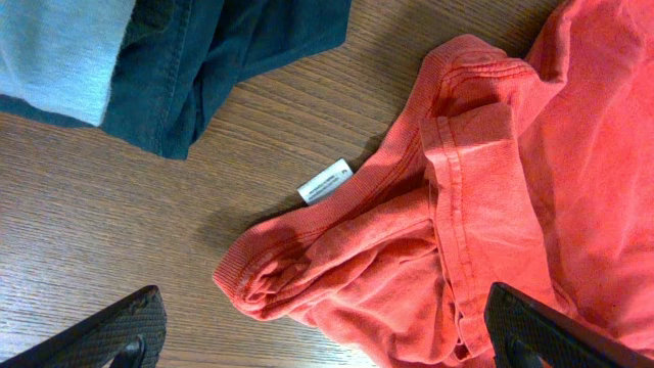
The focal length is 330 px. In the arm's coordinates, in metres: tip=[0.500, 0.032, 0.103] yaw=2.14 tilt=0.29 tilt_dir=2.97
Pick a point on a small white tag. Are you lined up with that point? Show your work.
Small white tag: pixel (317, 189)
Going straight down, the gripper lands at: (292, 197)
Error right in the image ≈ 0.015 m
Error up in the image ≈ 0.005 m
Image right, in the arm's axes = (cos(yaw), sin(yaw)) = (cos(2.14), sin(2.14)) = (-0.539, 0.842)
Image up, in the arm's axes = (-sin(yaw), cos(yaw)) = (-0.842, -0.539)
Move = error right × image right + error up × image up = 0.015 × (-0.539, 0.842) + 0.005 × (-0.842, -0.539) = (-0.012, 0.010) m
New position = tip + move = (0.500, 0.032) + (-0.012, 0.010) = (0.488, 0.042) m
Length of the move = √((-0.012)² + 0.010²) = 0.016 m
Lined up (within 0.02 m)? 0.016 < 0.02, so yes
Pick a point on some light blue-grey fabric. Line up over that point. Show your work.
Light blue-grey fabric: pixel (62, 35)
Going straight down, the gripper lands at: (292, 197)
Error right in the image ≈ -0.074 m
Error up in the image ≈ 0.075 m
Image right, in the arm's axes = (cos(yaw), sin(yaw)) = (cos(2.14), sin(2.14)) = (-0.539, 0.842)
Image up, in the arm's axes = (-sin(yaw), cos(yaw)) = (-0.842, -0.539)
Move = error right × image right + error up × image up = -0.074 × (-0.539, 0.842) + 0.075 × (-0.842, -0.539) = (-0.023, -0.103) m
New position = tip + move = (0.500, 0.032) + (-0.023, -0.103) = (0.477, -0.071) m
Length of the move = √((-0.023)² + (-0.103)²) = 0.106 m
Lined up before the move (within 0.02 m)? 0.106 ≥ 0.02, so no
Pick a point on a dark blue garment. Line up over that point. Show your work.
Dark blue garment: pixel (226, 40)
Going straight down, the gripper lands at: (292, 197)
Error right in the image ≈ -0.030 m
Error up in the image ≈ 0.082 m
Image right, in the arm's axes = (cos(yaw), sin(yaw)) = (cos(2.14), sin(2.14)) = (-0.539, 0.842)
Image up, in the arm's axes = (-sin(yaw), cos(yaw)) = (-0.842, -0.539)
Move = error right × image right + error up × image up = -0.030 × (-0.539, 0.842) + 0.082 × (-0.842, -0.539) = (-0.053, -0.069) m
New position = tip + move = (0.500, 0.032) + (-0.053, -0.069) = (0.447, -0.037) m
Length of the move = √((-0.053)² + (-0.069)²) = 0.087 m
Lined up before the move (within 0.02 m)? 0.087 ≥ 0.02, so no
